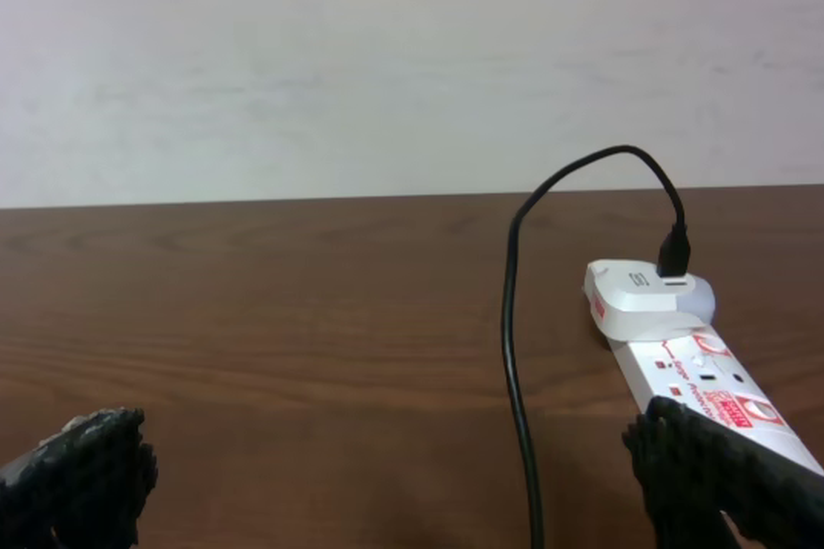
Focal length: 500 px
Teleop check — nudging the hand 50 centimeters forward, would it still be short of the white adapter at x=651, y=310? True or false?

false

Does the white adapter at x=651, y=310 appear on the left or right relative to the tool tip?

right

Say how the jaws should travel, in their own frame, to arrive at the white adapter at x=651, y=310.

17.0 centimeters to the right / 7.9 centimeters down / 19.9 centimeters forward

